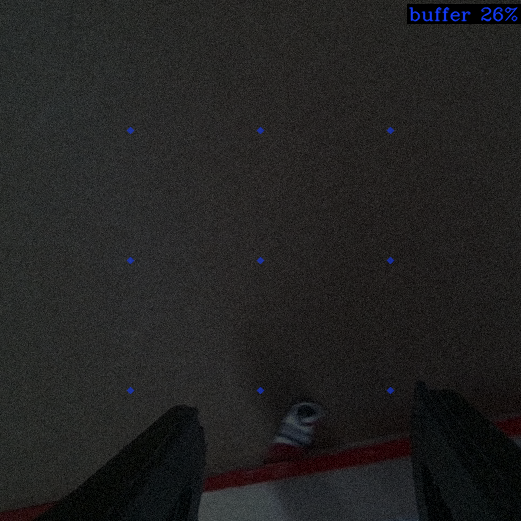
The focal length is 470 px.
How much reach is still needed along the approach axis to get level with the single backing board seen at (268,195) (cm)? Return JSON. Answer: {"value_cm": 3.9}
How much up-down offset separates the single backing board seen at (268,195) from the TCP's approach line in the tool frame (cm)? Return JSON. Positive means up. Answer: {"up_cm": 3.8}
